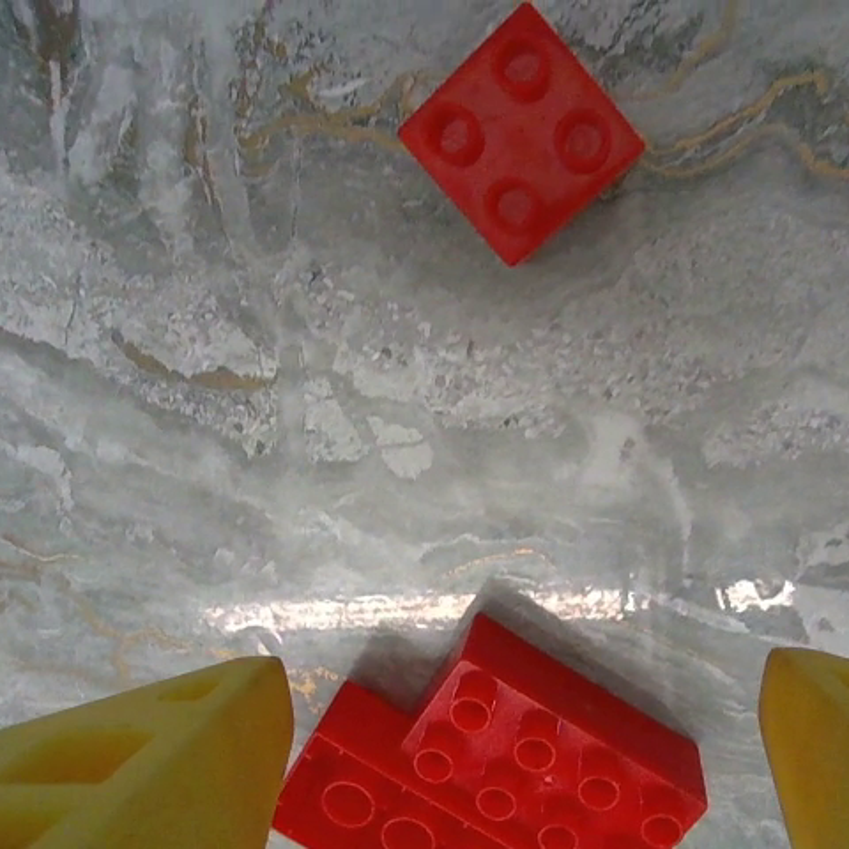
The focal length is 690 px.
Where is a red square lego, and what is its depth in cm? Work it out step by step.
Position in the image: (520, 130)
Edges: (460, 65), (583, 209)
Apparent span = sqrt((583 - 460)**2 + (209 - 65)**2) = 189 px
Real span ~ 3.2 cm
Depth = focal length * real span / apparent span = 690 * 3.2 / 189 = 11.7 cm
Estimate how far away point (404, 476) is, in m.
0.158
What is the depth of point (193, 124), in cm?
14.4
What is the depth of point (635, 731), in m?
0.157
